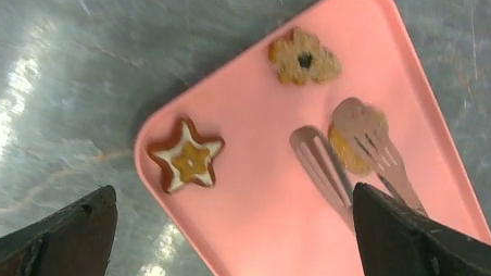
Q1. Is the pink tray at (281, 252) at a distance of at most 10cm from the gripper's fingertips, in a straight line? (Y/N)
A1. N.

Q2. In the photo, do the fingertips sit to the right or to the left of the flower cookie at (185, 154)?
A2. Right.

Q3. Down or up: in the picture, where is the pink tray at (281, 252) compared with the flower cookie?
A3. Down.

